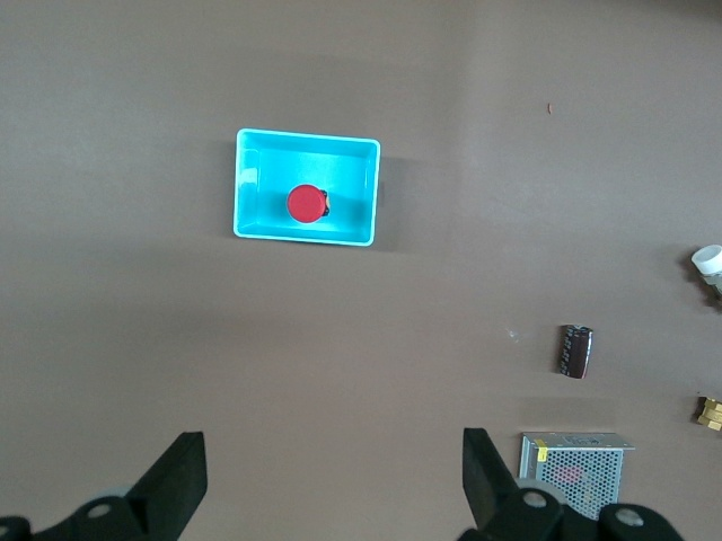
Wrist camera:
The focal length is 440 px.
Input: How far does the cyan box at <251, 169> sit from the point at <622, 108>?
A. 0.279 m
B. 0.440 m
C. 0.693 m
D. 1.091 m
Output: B
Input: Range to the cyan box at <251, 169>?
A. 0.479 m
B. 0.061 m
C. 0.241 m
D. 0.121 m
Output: A
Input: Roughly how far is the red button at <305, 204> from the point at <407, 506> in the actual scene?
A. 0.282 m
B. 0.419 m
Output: B
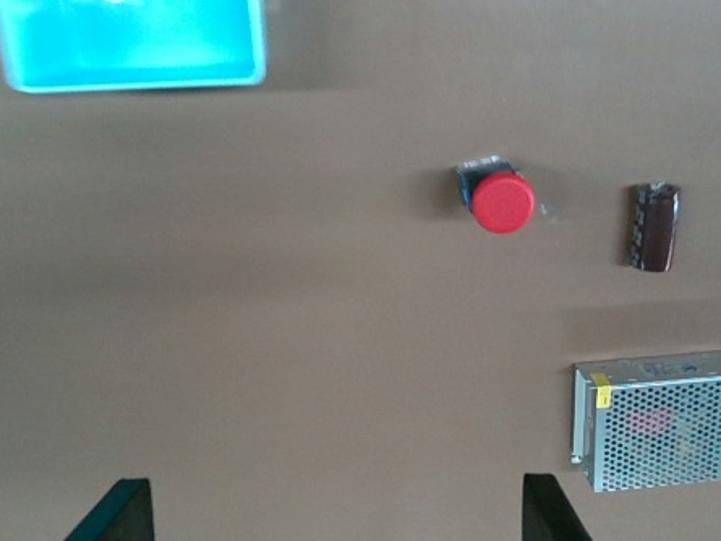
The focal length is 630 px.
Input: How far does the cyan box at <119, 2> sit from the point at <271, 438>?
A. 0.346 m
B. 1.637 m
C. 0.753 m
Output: A
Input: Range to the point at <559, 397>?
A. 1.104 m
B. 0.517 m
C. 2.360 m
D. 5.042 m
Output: B
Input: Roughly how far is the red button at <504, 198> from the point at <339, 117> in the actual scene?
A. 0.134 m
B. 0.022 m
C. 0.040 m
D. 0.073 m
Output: A
